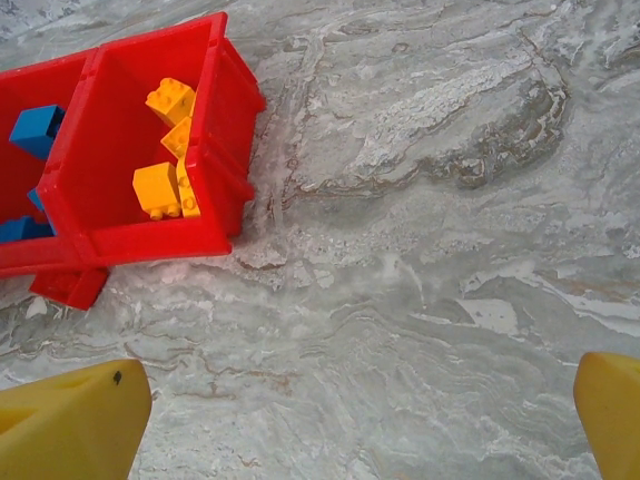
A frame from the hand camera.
The yellow brick at (171, 100) — how far ahead of the fingertips along the approach axis? Roughly is fine.
Answer:
approximately 30 centimetres
Do you know how far the fingertips are from the blue lego at (38, 124)? Roughly is fine.
Answer:
approximately 39 centimetres
Can you see if the yellow brick at (171, 100) is left of the fingertips?
Answer:
yes
